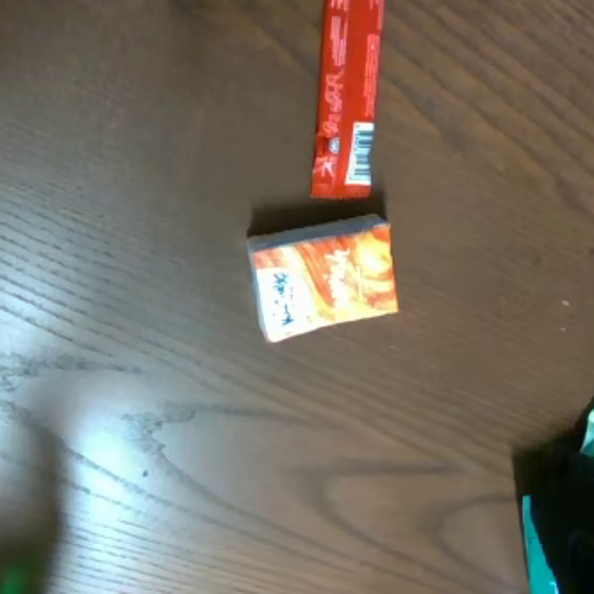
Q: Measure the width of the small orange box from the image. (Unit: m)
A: Roughly 0.051 m.
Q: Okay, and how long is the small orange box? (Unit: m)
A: close to 0.073 m
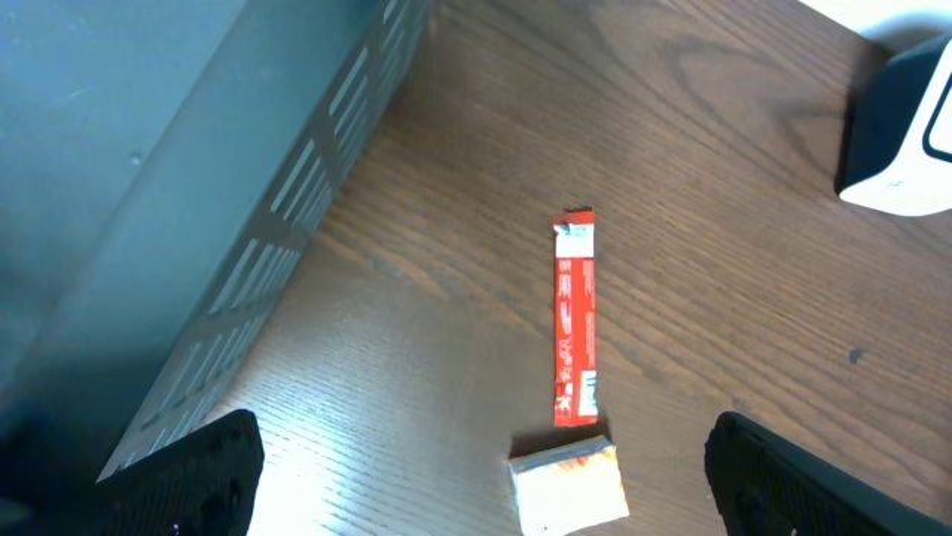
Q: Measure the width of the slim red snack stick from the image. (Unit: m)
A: Roughly 0.028 m.
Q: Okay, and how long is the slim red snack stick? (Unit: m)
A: close to 0.157 m
